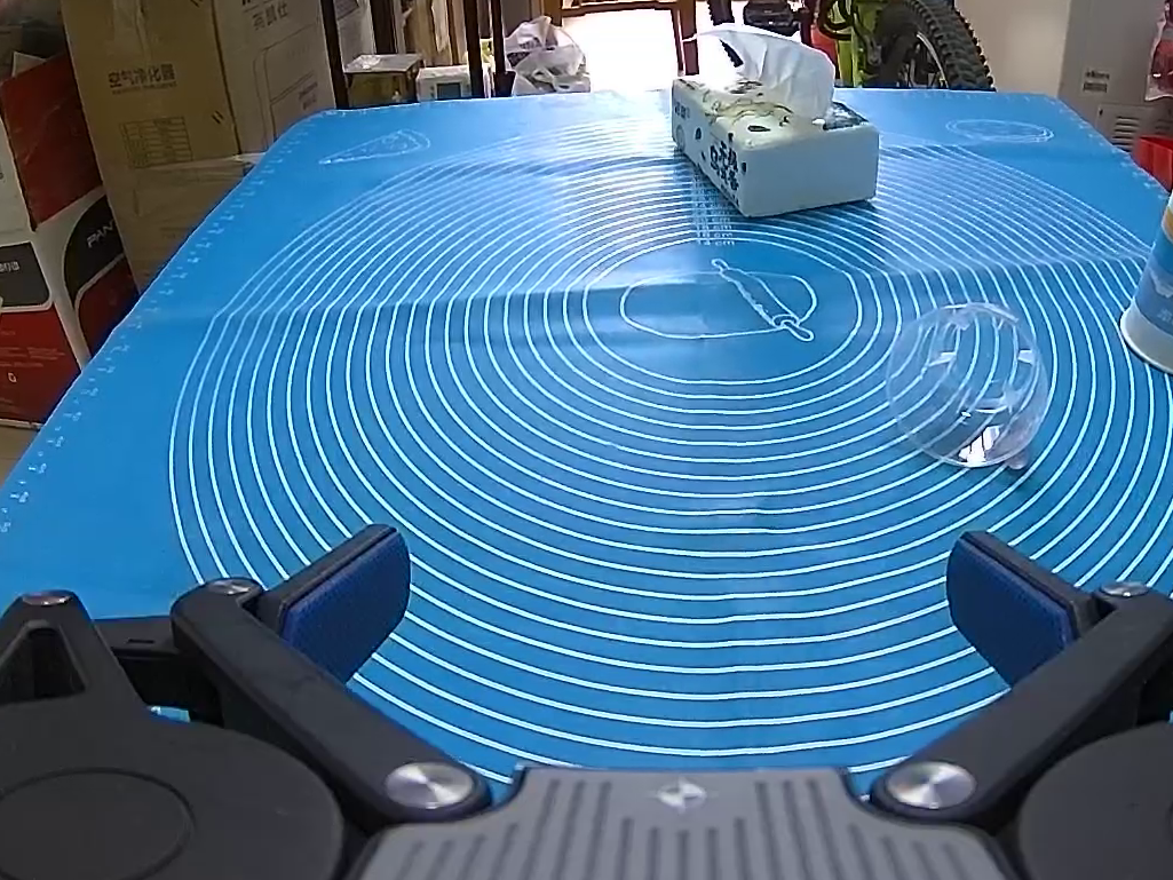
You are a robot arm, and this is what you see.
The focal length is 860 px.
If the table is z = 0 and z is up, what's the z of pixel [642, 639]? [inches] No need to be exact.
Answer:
0 inches.
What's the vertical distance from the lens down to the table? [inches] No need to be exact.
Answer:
9 inches.
